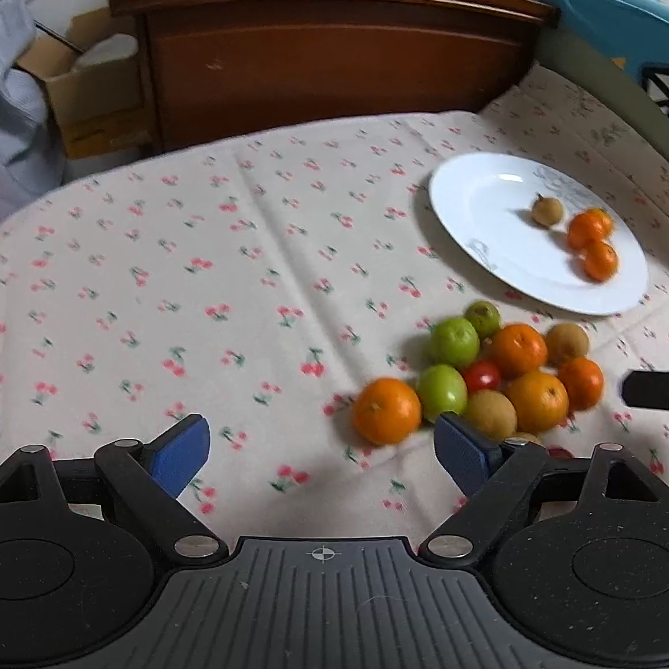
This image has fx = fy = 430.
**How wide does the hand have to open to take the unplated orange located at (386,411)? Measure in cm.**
3.2 centimetres.

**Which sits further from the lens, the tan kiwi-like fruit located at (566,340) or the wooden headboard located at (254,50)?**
The wooden headboard.

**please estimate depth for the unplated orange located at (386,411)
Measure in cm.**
19.4 centimetres.

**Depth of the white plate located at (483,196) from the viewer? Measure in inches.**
13.7 inches.

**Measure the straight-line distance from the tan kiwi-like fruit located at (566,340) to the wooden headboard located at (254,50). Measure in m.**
0.373 metres.

